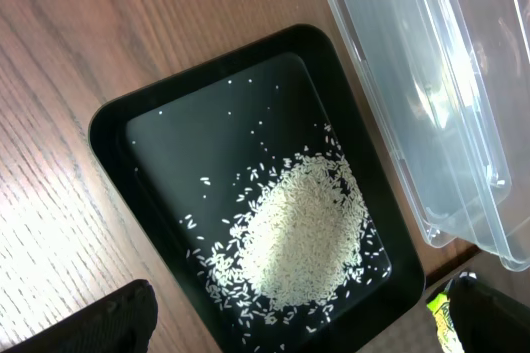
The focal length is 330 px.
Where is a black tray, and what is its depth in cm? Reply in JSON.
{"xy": [172, 136], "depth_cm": 25.3}
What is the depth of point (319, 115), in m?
0.29
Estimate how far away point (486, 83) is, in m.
0.35
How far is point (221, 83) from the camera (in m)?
0.26
